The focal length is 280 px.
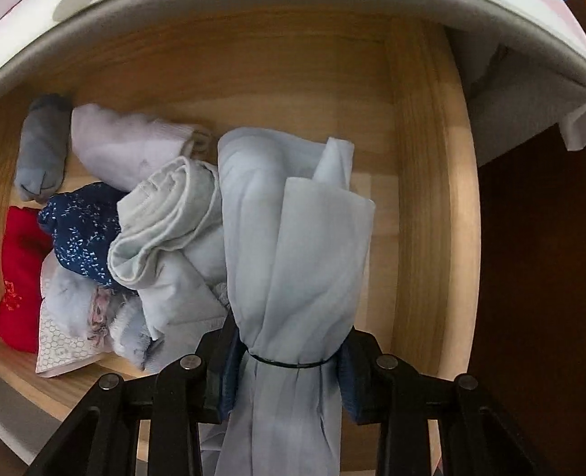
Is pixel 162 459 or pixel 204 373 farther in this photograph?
pixel 204 373

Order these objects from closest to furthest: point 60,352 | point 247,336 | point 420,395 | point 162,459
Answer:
point 162,459, point 420,395, point 247,336, point 60,352

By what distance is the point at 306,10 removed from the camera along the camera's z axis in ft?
0.522

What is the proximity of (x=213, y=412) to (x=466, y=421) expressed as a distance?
0.234 feet

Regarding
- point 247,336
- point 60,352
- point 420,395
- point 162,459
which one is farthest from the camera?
point 60,352

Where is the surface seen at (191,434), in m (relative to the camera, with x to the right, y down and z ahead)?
(-0.024, 0.047, 0.051)

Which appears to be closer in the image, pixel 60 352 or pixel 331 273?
pixel 331 273

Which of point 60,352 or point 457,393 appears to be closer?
point 457,393

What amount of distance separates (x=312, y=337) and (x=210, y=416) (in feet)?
0.138

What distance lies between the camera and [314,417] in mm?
85

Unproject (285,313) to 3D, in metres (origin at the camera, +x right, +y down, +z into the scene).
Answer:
(-0.002, 0.024, 0.089)

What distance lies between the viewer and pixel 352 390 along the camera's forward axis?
76mm

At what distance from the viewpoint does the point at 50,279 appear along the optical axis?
15.0cm

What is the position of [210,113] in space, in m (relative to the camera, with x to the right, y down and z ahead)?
(-0.056, -0.084, 0.170)

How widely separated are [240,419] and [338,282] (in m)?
0.060

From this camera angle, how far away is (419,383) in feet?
0.229

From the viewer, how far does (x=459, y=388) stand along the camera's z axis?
0.066 meters

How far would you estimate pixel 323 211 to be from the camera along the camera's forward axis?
88 mm

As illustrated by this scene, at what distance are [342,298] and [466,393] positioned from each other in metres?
0.053

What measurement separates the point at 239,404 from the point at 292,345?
1.17 inches

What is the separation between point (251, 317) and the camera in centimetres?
8.9

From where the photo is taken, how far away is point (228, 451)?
0.078 m

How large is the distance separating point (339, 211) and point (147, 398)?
85 millimetres
